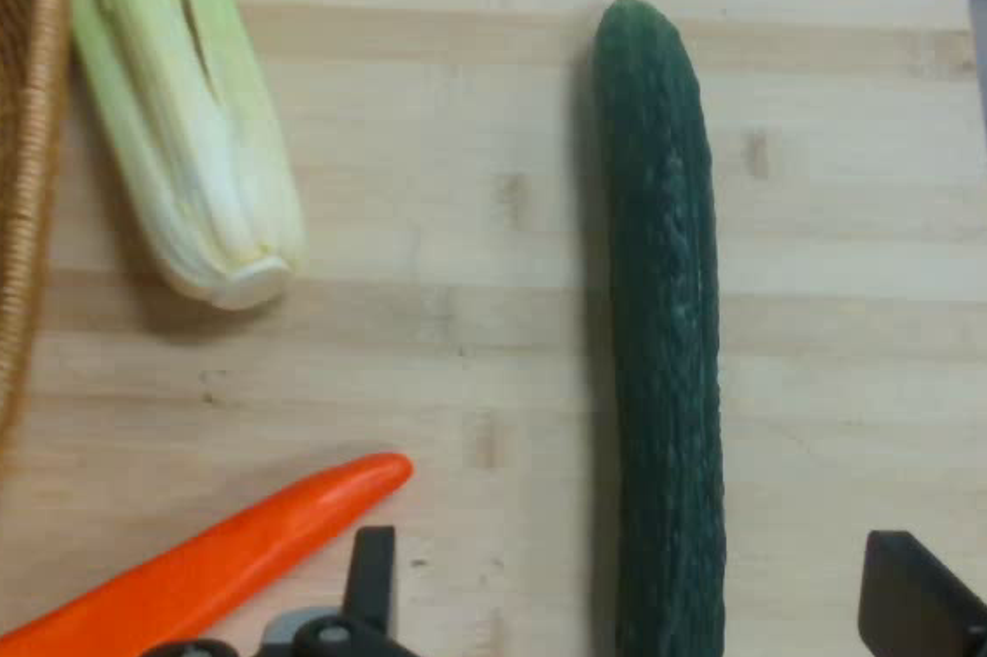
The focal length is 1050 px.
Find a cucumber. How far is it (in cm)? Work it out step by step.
Position in the image: (669, 614)
Opposite edges: (615, 359), (716, 355)
Size in pixels = √((716 - 615)² + (359 - 355)²) = 101 px
True size ≈ 3.4 cm
Distance = focal length × true size / size in pixels = 1050 × 3.4 / 101 = 35.3 cm
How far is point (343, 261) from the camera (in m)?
0.403
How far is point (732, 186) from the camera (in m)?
0.417
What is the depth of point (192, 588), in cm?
33.7
